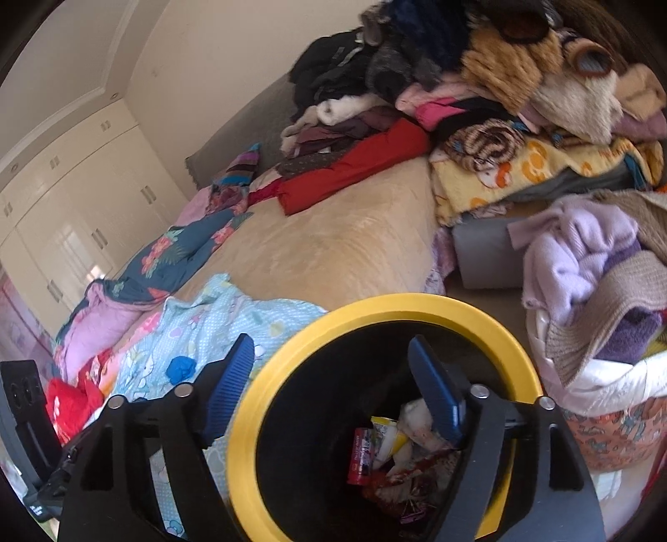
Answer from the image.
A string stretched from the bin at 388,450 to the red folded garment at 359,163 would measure 69.0cm.
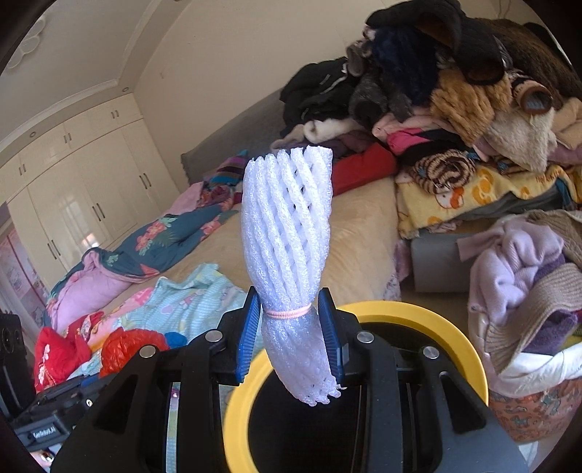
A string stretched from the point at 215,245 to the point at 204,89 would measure 178.5cm.
